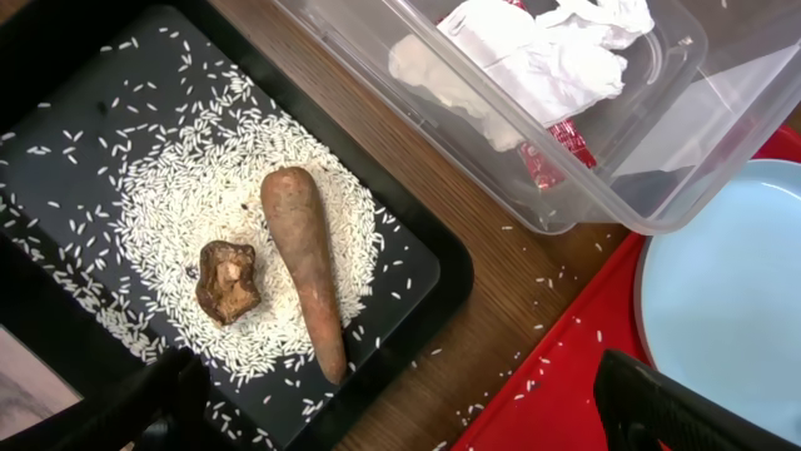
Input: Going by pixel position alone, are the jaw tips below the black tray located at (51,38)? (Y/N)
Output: Y
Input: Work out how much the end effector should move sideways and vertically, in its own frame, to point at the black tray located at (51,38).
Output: 7.7 inches to the left, 2.7 inches up
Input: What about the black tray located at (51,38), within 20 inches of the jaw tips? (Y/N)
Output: Y
